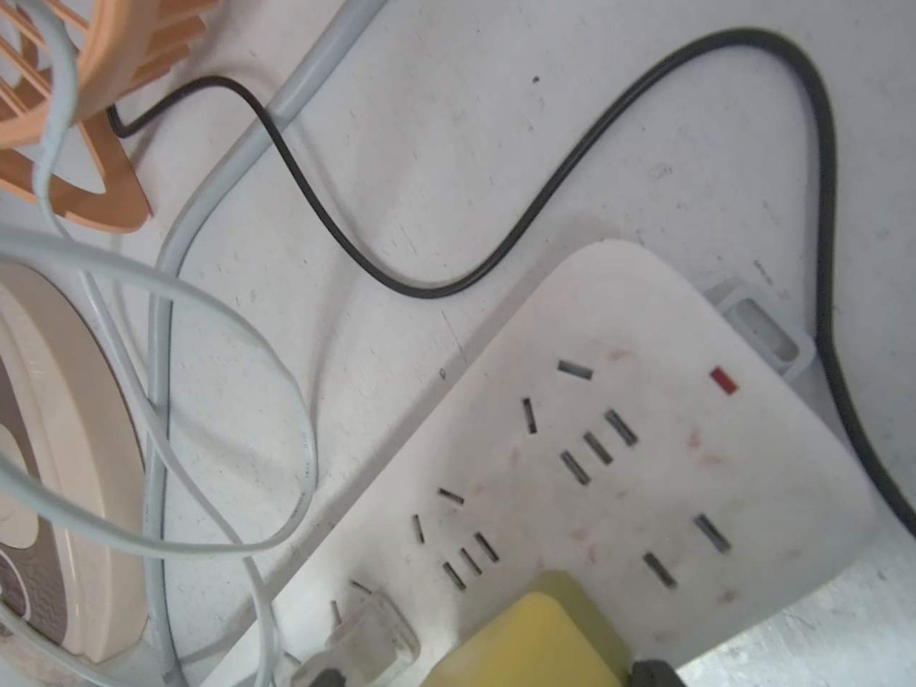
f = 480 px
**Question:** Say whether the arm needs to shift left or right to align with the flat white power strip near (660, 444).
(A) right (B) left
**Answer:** A

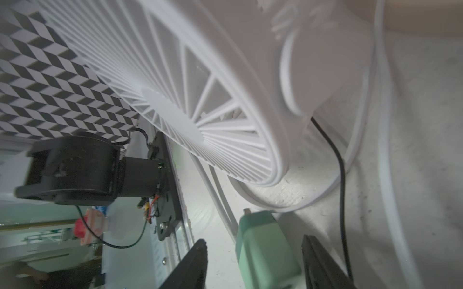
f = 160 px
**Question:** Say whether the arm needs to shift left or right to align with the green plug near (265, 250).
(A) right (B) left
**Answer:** A

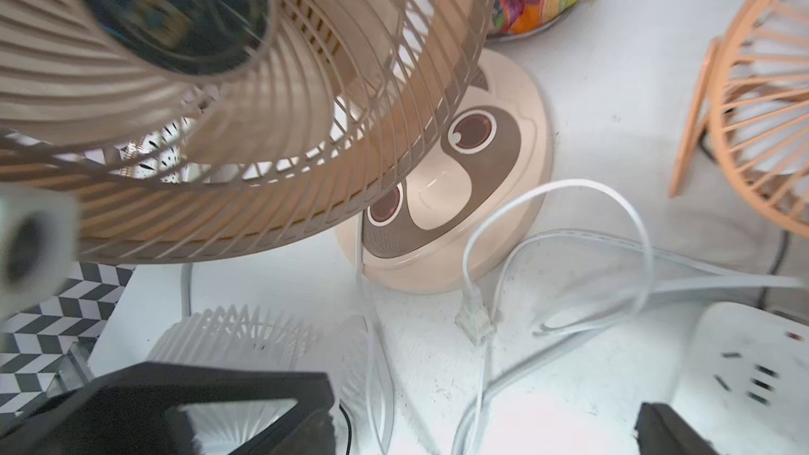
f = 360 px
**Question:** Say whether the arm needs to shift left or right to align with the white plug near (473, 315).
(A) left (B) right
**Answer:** B

